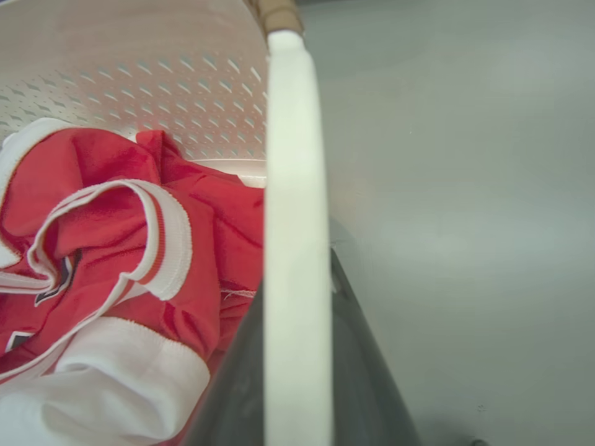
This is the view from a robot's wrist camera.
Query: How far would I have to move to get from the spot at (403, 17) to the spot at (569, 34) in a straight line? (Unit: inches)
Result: 7.5 in
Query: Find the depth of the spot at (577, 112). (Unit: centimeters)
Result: 31.9 cm
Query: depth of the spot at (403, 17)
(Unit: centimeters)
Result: 39.7 cm
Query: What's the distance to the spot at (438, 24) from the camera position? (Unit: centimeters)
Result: 38.4 cm
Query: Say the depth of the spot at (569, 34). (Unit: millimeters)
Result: 332 mm
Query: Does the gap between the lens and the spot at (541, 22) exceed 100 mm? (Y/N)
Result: Y
